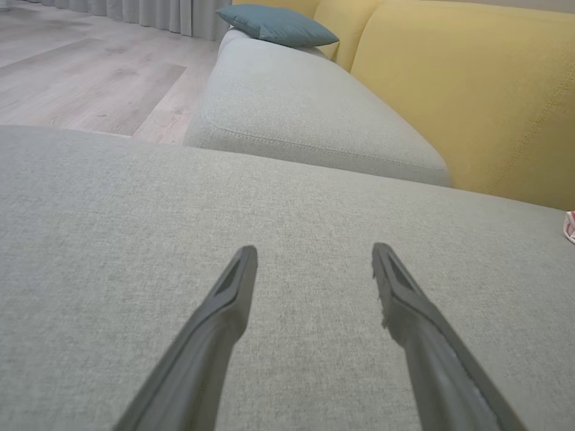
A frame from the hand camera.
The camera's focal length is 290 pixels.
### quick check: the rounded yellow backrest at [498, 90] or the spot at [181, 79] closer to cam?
The rounded yellow backrest at [498, 90] is closer.

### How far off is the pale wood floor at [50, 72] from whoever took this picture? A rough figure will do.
Maybe 147 centimetres.

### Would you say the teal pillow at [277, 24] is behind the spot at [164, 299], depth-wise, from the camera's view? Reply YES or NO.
YES

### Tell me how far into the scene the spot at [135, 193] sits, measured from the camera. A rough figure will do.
Its depth is about 25 centimetres.

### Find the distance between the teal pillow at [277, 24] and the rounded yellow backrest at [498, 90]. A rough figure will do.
The distance is about 116 centimetres.

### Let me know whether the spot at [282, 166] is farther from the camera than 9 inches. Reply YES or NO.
YES

